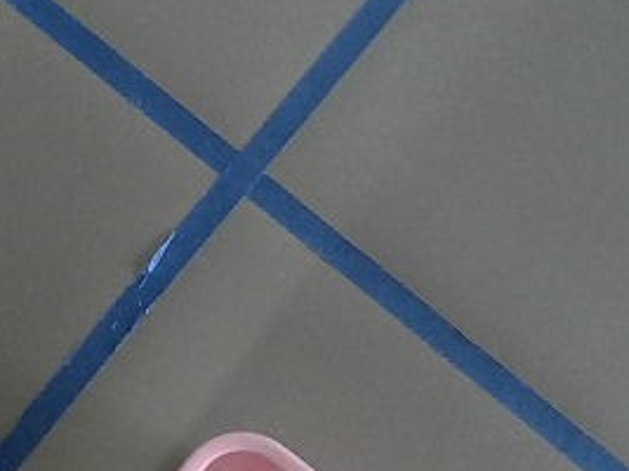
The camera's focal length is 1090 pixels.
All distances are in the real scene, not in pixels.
- Euclidean pixel x=224, y=286–pixel x=401, y=370: 6.3 cm.
- dist pixel x=599, y=213 to pixel x=538, y=297: 3.6 cm.
- estimated 3D distance, pixel x=538, y=133 to pixel x=418, y=182: 4.4 cm.
- depth of pixel x=599, y=213: 37.4 cm.
- distance camera to pixel x=538, y=297: 36.6 cm.
- measured depth of pixel x=224, y=286: 34.8 cm.
- depth to pixel x=538, y=133: 37.4 cm.
- pixel x=418, y=182 depth (from camera): 36.4 cm.
